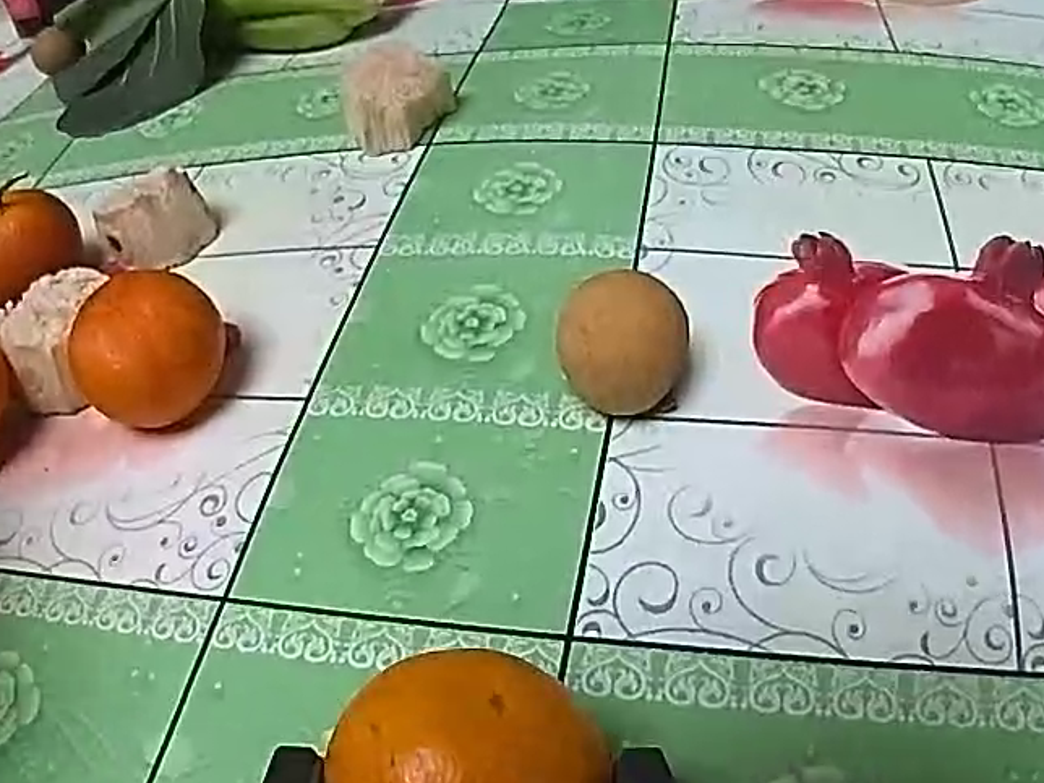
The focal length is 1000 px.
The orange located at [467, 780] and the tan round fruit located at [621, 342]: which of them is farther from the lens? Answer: The tan round fruit.
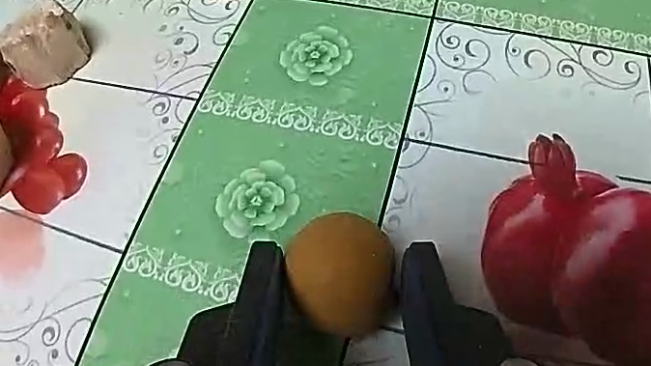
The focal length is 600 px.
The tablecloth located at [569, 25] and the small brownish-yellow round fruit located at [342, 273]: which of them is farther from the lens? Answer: The tablecloth.
